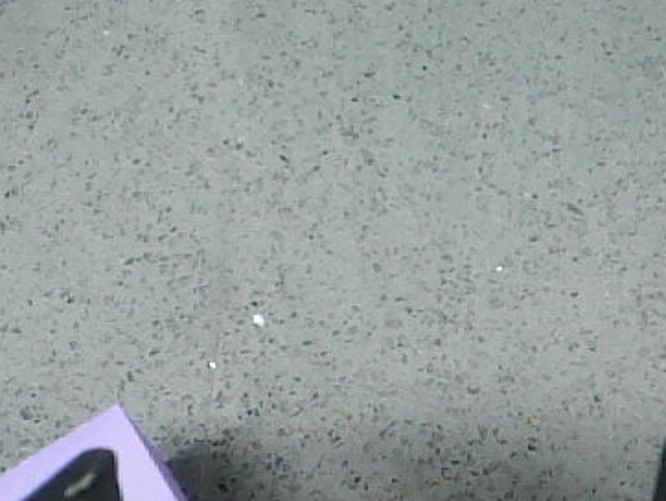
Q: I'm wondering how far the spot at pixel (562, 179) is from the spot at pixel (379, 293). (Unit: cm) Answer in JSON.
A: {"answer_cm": 8.1}
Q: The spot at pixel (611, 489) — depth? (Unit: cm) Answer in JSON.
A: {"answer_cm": 27.6}
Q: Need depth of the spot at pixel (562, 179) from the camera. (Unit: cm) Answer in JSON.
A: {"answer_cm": 32.5}
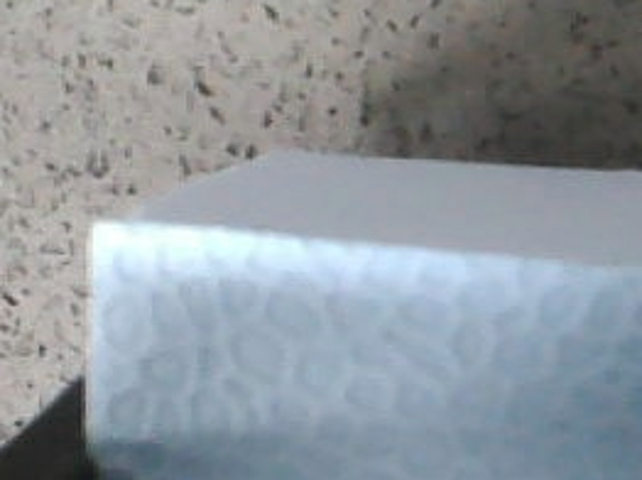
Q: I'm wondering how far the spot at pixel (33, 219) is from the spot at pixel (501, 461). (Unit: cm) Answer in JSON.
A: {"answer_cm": 11.7}
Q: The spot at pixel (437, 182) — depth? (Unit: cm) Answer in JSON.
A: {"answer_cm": 12.5}
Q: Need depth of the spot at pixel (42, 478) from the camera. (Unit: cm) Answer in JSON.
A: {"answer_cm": 9.2}
